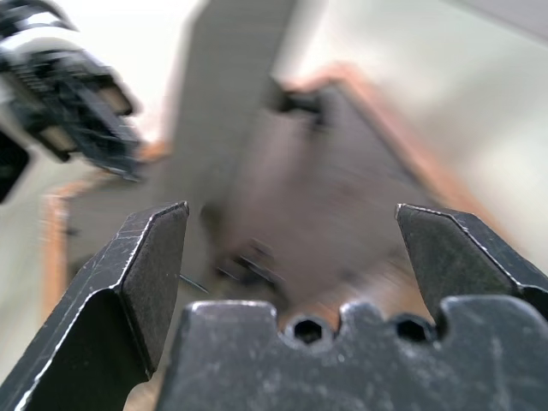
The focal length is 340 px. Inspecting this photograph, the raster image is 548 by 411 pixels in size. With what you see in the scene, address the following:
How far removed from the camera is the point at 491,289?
0.208 ft

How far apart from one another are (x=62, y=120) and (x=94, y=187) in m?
0.094

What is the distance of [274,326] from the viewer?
0.177 ft

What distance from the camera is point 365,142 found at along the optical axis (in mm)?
188

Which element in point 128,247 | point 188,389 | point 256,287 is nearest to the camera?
point 188,389

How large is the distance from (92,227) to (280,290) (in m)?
0.156

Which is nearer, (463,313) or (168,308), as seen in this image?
(463,313)

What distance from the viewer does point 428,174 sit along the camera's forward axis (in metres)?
0.166

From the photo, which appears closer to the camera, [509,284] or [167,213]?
[509,284]

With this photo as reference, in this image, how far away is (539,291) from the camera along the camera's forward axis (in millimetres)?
58

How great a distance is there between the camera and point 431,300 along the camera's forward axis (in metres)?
0.083

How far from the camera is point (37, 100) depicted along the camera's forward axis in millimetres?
175

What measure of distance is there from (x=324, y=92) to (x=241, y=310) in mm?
189

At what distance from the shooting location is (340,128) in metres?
0.198

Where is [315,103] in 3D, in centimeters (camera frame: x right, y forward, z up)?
(2.9, 21.1, 6.4)

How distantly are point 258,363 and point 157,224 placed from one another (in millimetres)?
41

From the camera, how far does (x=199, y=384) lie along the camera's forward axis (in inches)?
1.75

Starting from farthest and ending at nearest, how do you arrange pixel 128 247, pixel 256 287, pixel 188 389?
pixel 256 287 → pixel 128 247 → pixel 188 389

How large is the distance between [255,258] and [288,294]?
0.080 feet

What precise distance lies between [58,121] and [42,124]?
0.077ft

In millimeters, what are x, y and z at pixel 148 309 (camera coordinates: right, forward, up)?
(-24, 68, -21)

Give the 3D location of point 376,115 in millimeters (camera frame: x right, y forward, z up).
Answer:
(62, 196, 52)

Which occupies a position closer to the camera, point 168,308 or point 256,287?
point 168,308
